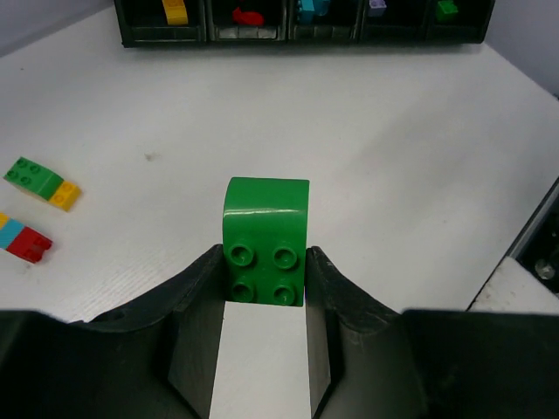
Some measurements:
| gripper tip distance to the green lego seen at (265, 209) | 0.03 meters |
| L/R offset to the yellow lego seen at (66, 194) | 0.25 meters to the left |
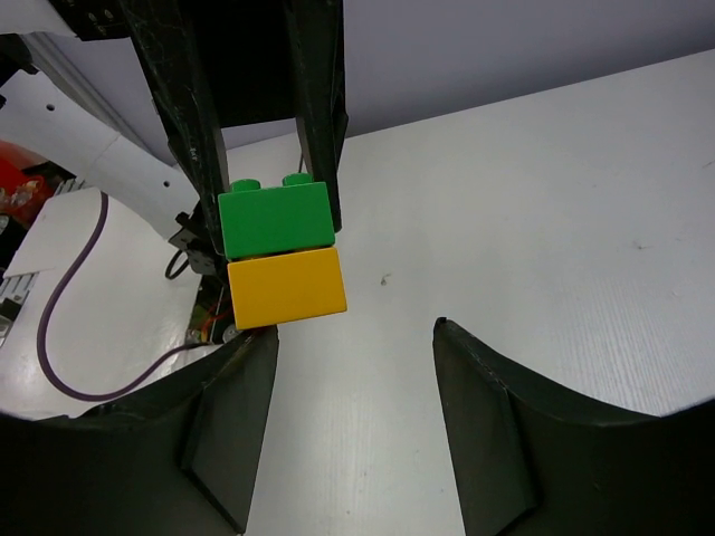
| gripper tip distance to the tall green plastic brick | 0.05 meters |
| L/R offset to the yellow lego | 0.02 meters to the left |
